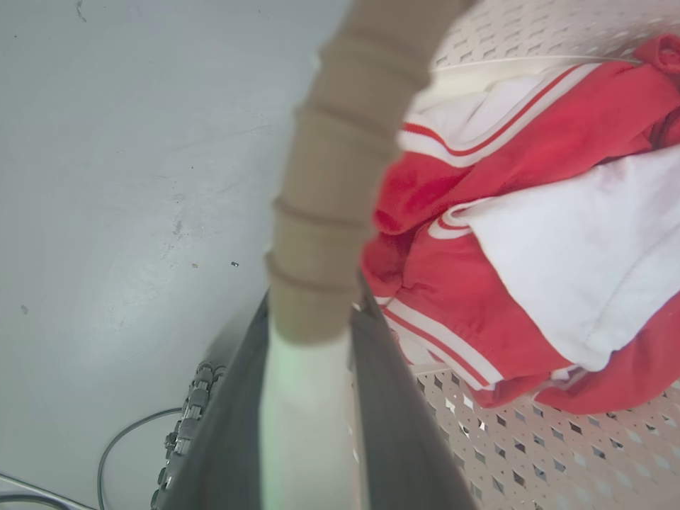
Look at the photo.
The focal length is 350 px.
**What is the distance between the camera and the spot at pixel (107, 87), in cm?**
40.1

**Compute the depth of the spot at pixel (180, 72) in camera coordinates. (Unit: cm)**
41.0

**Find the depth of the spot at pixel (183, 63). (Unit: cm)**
40.8

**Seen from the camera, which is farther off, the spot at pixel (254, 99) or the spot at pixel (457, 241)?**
spot at pixel (254, 99)

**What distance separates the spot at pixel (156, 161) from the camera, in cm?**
42.6

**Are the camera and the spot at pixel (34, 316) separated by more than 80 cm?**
No.

